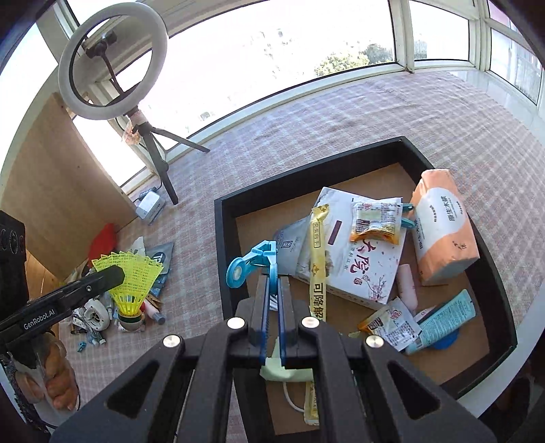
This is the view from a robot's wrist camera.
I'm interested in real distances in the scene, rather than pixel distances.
Going straight from pixel (211, 55) to pixel (217, 251) covers 47.5 cm.
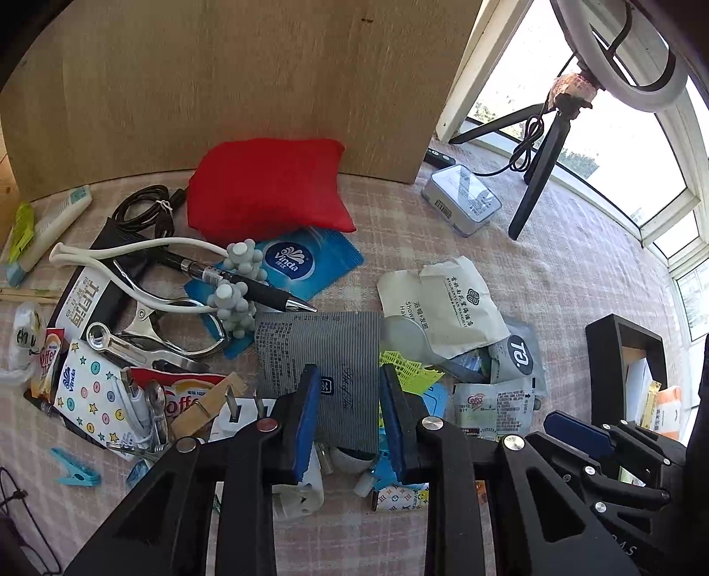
Going straight from pixel (467, 164) to pixel (559, 212) covers 19.5 cm.
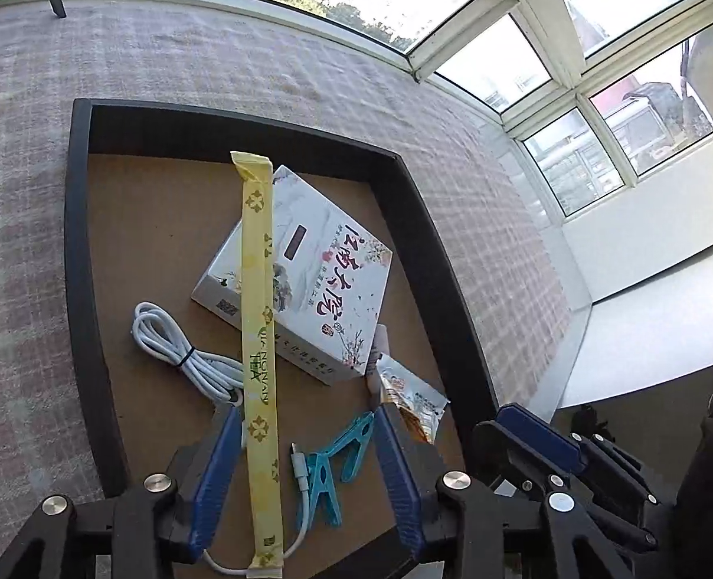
Going straight from pixel (206, 380) to pixel (344, 111) covers 40.8 cm.
